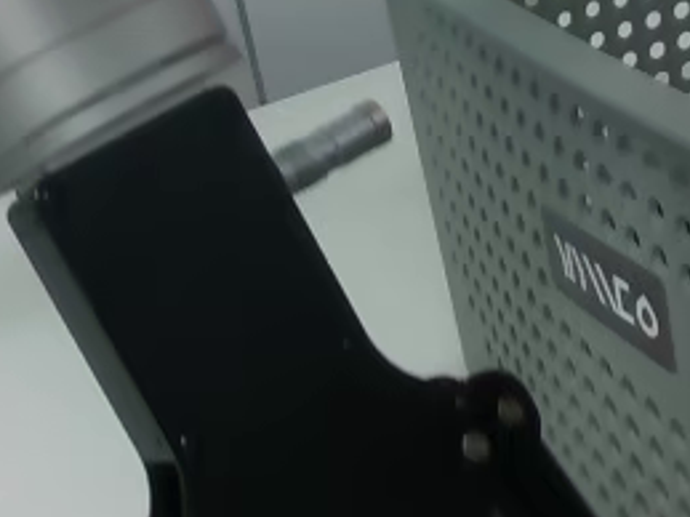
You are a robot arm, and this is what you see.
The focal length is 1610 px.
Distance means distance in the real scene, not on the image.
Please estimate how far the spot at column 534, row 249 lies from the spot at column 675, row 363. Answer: 2.6 inches
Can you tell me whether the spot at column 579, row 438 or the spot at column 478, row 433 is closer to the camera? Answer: the spot at column 478, row 433
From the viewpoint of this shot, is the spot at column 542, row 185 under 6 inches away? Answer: no
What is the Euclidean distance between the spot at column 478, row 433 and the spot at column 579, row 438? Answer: 4.2 inches
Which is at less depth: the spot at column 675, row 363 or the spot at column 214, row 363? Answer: the spot at column 214, row 363
